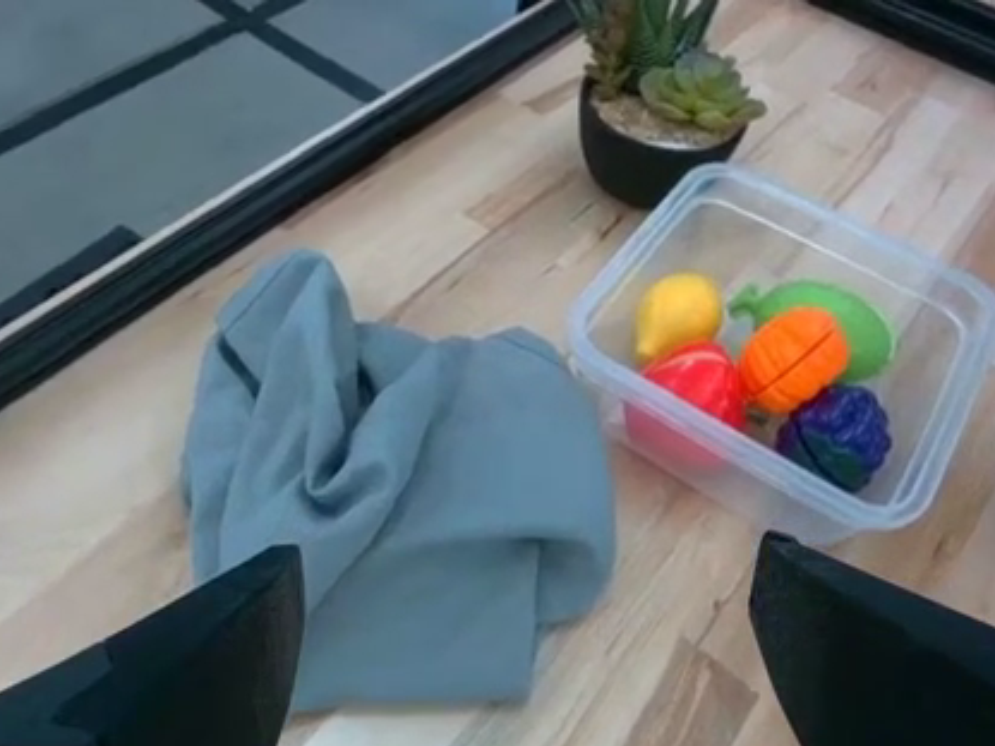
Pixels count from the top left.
Question: How far forward along the approach axis does the orange toy pumpkin sit relative to the gripper's fingertips (cm)?
Answer: about 25.8 cm

Question: Verify: TCP axis passes within 4 cm of the grey cloth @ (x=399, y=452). Reply YES or NO.
Answer: NO

Question: Along the approach axis only, how far from the fingertips to the purple fruit (cm)?
Answer: about 23.6 cm

Question: Along the approach vector, what's the offset from the TCP to the grey cloth (cm)?
Answer: about 18.8 cm

Question: right of the claw: the purple fruit? Reply YES or NO.
Answer: YES

Question: Please report the left/right offset of the orange toy pumpkin from the gripper. Give it in cm.
Answer: right by 15.0 cm

